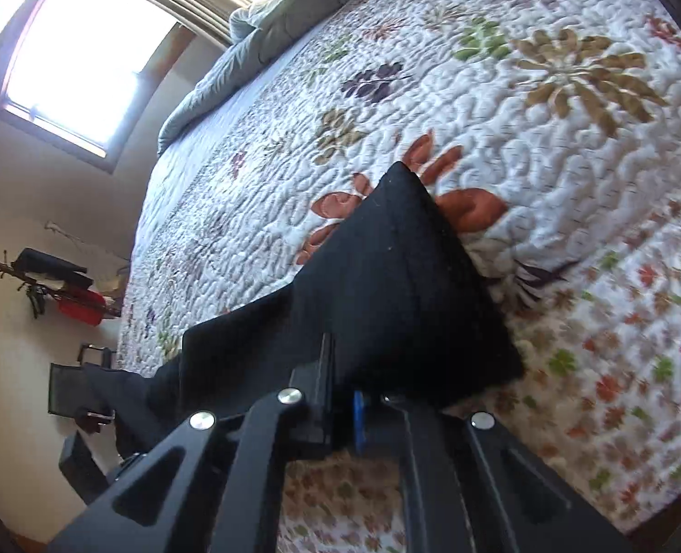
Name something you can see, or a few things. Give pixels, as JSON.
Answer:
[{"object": "dark peak", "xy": [399, 271]}]

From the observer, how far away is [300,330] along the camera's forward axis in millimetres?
184

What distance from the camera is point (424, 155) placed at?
175mm

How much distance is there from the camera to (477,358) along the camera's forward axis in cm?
11.7

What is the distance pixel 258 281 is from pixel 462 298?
19.2cm

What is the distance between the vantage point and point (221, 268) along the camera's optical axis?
0.320 metres

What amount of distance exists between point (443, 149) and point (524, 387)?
15.2cm

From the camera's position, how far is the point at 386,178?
167mm

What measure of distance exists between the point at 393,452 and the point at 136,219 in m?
2.796

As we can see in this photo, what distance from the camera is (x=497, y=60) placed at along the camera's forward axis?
0.484 ft

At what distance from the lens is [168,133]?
3.688 feet

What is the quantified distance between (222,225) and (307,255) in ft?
0.670

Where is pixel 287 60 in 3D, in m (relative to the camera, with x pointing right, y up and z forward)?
(-0.131, 0.532, 0.532)

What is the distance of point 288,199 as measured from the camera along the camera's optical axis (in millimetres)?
260

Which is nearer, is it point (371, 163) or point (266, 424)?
point (266, 424)

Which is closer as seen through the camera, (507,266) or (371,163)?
(507,266)

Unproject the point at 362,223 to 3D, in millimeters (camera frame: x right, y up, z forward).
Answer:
(13, 32, 167)

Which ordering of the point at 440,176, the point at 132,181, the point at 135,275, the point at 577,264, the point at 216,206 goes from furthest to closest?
the point at 132,181, the point at 135,275, the point at 216,206, the point at 440,176, the point at 577,264
